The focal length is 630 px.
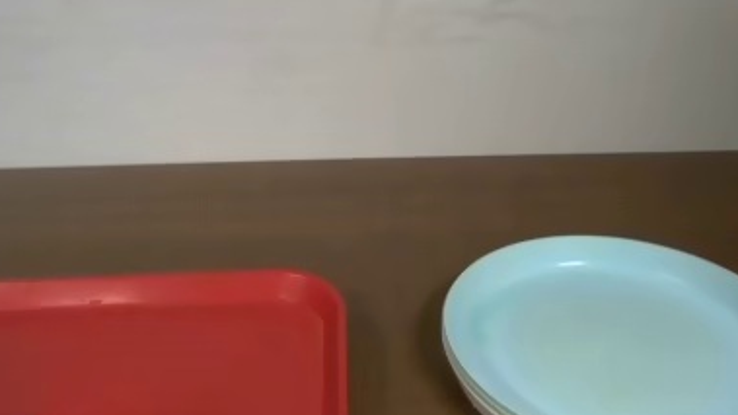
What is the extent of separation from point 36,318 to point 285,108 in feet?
0.951

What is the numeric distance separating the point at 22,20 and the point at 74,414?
39.0 cm

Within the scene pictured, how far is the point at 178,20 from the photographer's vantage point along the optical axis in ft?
1.825

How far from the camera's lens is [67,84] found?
581 mm

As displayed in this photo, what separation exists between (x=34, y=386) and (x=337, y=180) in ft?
1.020

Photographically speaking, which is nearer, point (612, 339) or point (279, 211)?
point (612, 339)

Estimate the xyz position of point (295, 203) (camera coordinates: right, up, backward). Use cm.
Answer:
(-6.4, 0.3, -54.1)

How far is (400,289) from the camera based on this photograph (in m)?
0.426

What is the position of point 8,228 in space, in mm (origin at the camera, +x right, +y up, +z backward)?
(-299, -18, -510)

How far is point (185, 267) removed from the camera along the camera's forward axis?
452 mm

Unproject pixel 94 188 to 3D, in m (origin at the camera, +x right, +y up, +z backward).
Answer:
(-0.255, 0.018, -0.576)

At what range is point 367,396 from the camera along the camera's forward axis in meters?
0.338

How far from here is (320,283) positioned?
1.317 ft

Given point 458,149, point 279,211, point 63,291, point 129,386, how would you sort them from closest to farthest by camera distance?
point 129,386 < point 63,291 < point 279,211 < point 458,149

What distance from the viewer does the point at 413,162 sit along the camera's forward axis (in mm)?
612

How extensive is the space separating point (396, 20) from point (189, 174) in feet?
0.781

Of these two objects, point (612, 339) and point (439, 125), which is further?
point (439, 125)

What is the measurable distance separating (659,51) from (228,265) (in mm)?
420

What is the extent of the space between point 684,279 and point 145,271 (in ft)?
1.184

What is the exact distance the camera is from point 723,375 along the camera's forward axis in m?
0.334

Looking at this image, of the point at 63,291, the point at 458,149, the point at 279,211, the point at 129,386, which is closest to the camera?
the point at 129,386

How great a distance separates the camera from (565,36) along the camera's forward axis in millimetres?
567

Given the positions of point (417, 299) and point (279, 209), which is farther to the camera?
point (279, 209)
